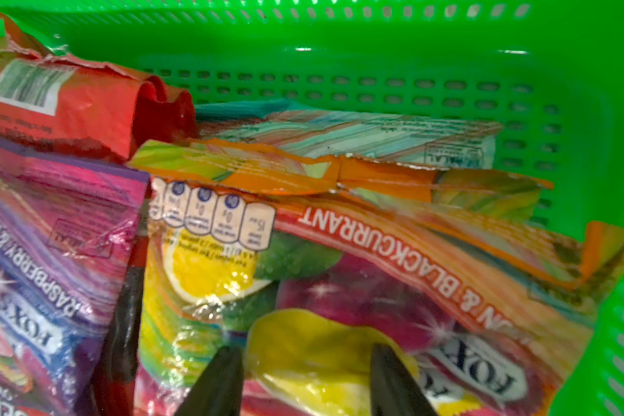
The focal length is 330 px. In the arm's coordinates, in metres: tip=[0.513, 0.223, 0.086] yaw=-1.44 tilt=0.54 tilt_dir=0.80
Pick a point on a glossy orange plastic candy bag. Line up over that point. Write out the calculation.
Glossy orange plastic candy bag: at (402, 248)
Where the gripper would land: (307, 363)
Gap right in the picture ≈ 0.026 m
Gap up in the picture ≈ 0.034 m
Picture right, in the arm's axes = (cos(yaw), sin(yaw)) = (cos(-1.44), sin(-1.44)) = (0.130, -0.991)
Picture up, in the arm's axes = (-sin(yaw), cos(yaw)) = (0.991, 0.130)
Move = gap right × picture right + gap up × picture up = 0.026 × (0.130, -0.991) + 0.034 × (0.991, 0.130) = (0.037, -0.021) m
Goal = tip + move = (0.513, 0.223) + (0.037, -0.021) = (0.550, 0.202) m
Length of the move = √(0.037² + (-0.021)²) = 0.043 m
Lined up already (within 0.02 m)? 0.043 ≥ 0.02, so no
